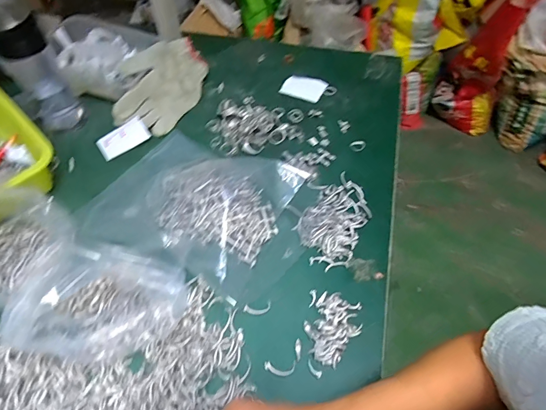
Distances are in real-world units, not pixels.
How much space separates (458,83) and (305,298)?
1.421m

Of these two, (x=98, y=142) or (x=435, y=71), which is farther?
(x=435, y=71)

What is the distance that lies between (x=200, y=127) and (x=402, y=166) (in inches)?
48.41

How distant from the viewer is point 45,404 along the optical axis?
37.5 cm

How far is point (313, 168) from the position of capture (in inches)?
21.73

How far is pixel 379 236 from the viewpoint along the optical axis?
1.629 ft

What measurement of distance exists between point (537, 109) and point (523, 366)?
1617 millimetres

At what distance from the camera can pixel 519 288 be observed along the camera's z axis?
1209 millimetres

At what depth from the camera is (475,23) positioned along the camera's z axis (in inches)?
64.49

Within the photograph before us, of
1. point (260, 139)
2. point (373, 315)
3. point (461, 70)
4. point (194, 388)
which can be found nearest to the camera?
point (194, 388)

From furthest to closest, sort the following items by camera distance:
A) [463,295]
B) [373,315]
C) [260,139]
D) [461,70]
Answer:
1. [461,70]
2. [463,295]
3. [260,139]
4. [373,315]

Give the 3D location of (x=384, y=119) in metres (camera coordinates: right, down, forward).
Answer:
(0.187, -0.144, 0.617)

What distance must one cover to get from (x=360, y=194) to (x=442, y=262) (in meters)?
0.893

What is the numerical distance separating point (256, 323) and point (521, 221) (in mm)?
1358

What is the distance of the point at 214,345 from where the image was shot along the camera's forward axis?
16.04 inches

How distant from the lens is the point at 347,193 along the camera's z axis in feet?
1.746

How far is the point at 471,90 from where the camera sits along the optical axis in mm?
1540

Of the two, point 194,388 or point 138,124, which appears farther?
point 138,124

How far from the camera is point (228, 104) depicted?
60.5 centimetres

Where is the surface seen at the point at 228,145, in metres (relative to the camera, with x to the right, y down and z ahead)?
(-0.071, -0.095, 0.586)

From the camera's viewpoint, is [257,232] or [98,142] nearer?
[257,232]

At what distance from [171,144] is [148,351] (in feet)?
1.019

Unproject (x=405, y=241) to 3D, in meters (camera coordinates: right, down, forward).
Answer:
(0.465, 0.127, 1.299)
